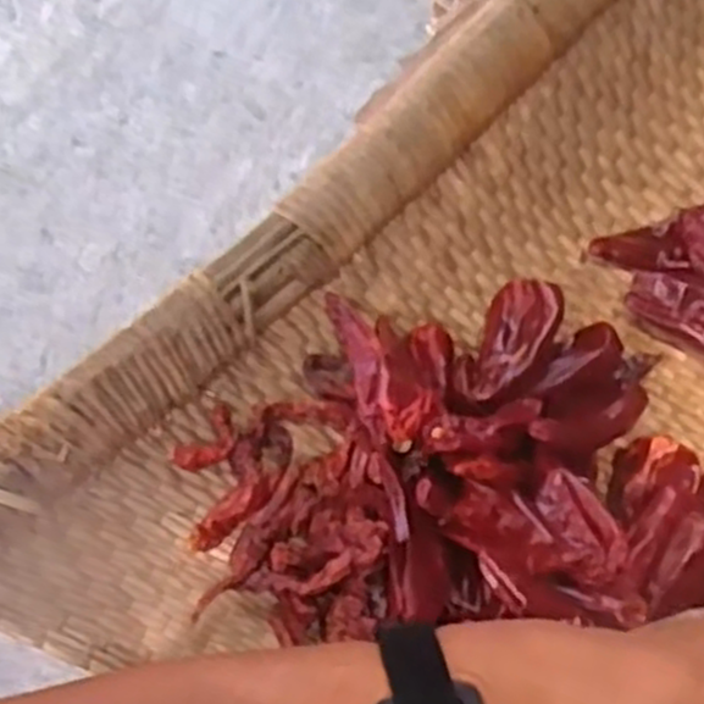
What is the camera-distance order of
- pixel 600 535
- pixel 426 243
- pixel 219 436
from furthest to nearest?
1. pixel 426 243
2. pixel 219 436
3. pixel 600 535

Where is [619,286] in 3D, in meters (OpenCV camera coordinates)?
(0.145, -0.035, 0.519)

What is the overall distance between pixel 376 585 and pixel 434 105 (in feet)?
0.759

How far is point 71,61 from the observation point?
4.190ft

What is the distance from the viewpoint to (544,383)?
45.6cm

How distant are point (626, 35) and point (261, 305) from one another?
9.93 inches

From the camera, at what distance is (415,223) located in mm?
492

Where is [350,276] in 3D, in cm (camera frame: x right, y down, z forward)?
(0.0, -3.6, 47.7)

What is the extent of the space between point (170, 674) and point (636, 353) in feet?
0.947

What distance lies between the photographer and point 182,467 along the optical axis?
43.2 cm

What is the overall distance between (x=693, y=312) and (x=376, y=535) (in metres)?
0.208

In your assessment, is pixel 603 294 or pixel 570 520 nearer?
pixel 570 520

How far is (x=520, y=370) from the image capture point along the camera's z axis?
0.451m

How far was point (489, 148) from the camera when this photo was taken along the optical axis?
504mm

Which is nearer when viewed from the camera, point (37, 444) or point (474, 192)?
point (37, 444)

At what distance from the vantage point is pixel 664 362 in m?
0.492

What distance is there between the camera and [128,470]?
1.399 ft

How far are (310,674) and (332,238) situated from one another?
21.5 centimetres

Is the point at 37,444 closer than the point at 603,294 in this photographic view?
Yes

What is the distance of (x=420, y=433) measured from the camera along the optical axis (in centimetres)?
41.9

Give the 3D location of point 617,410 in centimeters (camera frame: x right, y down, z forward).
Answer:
(12.6, 2.8, 44.6)

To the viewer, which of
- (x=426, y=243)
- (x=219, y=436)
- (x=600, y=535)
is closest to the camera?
(x=600, y=535)

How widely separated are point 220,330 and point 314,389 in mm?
53
